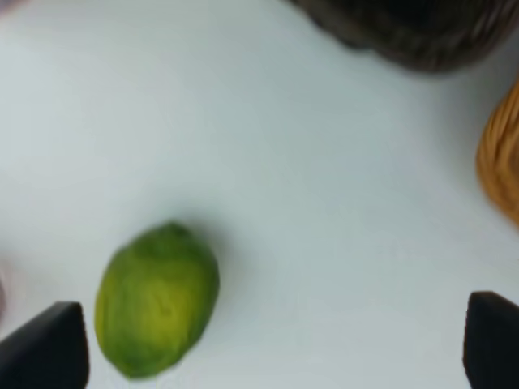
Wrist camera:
TCP aim correction toward the light tan basket at (502, 162) (meters): 0.111 to the right and 0.000 up
gripper tip distance to the green oval fruit at (158, 299) (meters): 0.123
the light tan basket at (502, 162) depth along approach from the gripper tips (meters): 0.123
